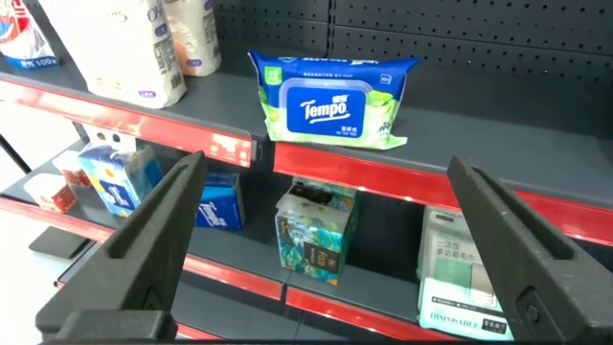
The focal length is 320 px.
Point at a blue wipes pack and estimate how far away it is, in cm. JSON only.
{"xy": [330, 97], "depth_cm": 37.5}
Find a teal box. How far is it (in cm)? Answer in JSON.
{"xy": [317, 230], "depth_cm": 57.2}
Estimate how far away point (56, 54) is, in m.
0.57
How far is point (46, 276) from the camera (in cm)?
156.3
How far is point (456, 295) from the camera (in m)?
0.62
